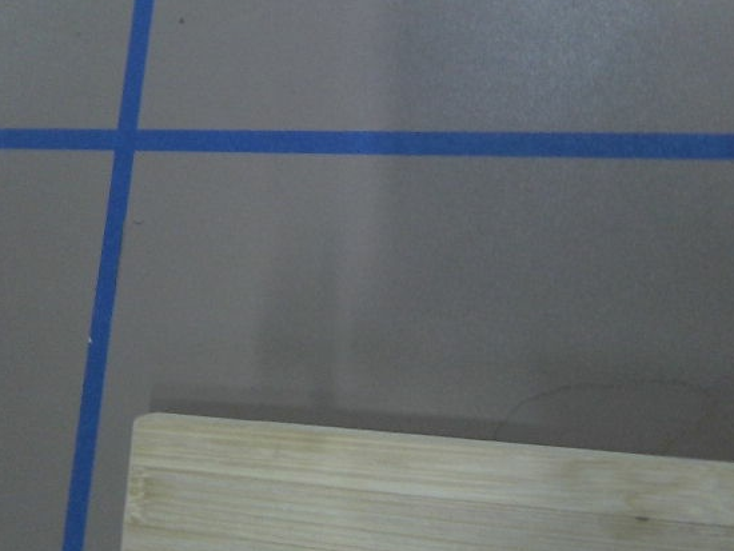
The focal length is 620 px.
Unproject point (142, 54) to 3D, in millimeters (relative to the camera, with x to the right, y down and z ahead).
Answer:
(-106, -104, 292)

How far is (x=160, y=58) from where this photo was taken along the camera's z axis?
0.29m

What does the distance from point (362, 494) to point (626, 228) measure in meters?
0.14

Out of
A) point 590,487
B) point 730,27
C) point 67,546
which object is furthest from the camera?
point 67,546

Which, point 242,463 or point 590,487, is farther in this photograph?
point 242,463

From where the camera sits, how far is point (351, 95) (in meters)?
0.27

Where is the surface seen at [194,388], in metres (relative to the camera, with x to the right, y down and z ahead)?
(-0.073, 0.048, 0.263)

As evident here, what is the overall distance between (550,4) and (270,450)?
21.1 centimetres

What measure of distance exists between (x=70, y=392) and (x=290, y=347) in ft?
0.34

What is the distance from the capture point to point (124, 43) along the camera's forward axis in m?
0.29

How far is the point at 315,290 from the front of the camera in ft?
0.84

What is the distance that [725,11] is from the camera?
23.6 centimetres

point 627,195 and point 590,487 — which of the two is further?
point 627,195

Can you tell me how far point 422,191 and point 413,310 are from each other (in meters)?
0.05

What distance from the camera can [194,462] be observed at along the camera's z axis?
243mm

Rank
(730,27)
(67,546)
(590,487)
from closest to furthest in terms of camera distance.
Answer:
1. (590,487)
2. (730,27)
3. (67,546)

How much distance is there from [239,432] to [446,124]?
14.9cm

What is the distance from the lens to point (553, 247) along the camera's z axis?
0.24 m

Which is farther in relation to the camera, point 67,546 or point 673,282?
point 67,546

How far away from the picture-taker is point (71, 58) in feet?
0.99

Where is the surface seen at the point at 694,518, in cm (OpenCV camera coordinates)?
(10.9, 8.1, 20.2)

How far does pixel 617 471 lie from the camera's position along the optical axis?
209mm

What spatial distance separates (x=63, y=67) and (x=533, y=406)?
26.7 centimetres
